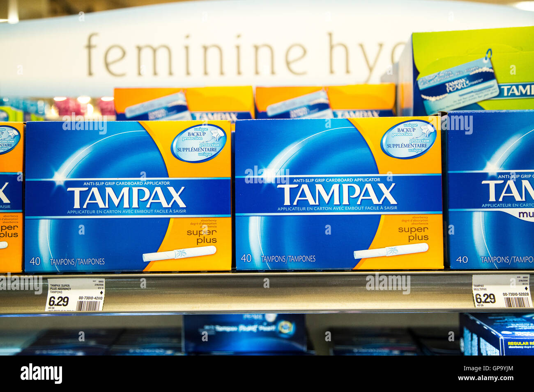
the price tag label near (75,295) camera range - 34 cm.
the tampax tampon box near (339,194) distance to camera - 34 cm.
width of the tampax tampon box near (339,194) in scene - 18 cm.
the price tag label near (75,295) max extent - 5 cm.
